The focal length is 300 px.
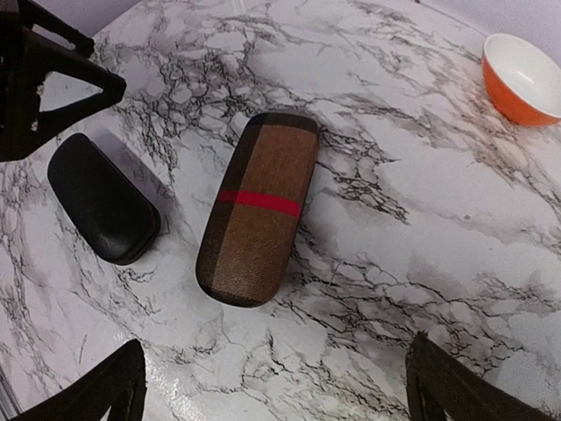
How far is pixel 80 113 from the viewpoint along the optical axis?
0.483ft

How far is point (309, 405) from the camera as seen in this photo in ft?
0.59

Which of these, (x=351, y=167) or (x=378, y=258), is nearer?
(x=378, y=258)

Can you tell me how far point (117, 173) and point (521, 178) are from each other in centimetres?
37.0

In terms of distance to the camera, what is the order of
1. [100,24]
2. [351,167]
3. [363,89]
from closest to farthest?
[351,167] < [363,89] < [100,24]

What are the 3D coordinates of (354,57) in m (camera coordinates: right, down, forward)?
(0.089, -0.166, 0.297)

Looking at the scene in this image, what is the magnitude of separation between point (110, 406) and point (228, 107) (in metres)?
0.27

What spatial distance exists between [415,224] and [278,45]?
0.25 m

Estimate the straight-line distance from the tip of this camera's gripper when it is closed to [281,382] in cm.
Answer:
11.7

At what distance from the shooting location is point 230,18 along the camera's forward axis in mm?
352

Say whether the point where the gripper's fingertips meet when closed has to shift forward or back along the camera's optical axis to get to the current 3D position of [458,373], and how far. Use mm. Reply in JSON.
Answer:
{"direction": "back", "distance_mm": 29}

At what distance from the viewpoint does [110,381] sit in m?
0.07

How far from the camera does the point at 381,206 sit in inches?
9.02

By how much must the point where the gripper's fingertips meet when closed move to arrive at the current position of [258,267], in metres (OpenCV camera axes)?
(-0.011, -0.015, 0.093)

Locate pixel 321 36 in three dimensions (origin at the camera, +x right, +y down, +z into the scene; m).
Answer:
(0.057, -0.203, 0.316)

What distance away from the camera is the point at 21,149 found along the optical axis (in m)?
0.12

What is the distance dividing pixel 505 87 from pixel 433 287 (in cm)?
19.0

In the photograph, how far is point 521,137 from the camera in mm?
238

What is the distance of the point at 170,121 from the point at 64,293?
0.658 feet

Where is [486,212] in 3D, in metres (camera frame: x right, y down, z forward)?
(0.183, 0.004, 0.215)

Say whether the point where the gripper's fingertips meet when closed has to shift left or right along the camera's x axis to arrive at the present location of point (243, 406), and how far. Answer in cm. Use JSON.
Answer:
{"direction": "left", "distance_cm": 2.3}

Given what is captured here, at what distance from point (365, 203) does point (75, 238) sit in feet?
0.88

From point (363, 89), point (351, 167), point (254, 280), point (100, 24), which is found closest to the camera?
point (254, 280)

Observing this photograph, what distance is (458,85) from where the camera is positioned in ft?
0.89

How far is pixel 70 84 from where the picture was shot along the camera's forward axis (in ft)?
1.16

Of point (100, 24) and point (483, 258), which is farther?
point (100, 24)

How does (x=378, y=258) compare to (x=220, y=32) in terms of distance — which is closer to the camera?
(x=378, y=258)
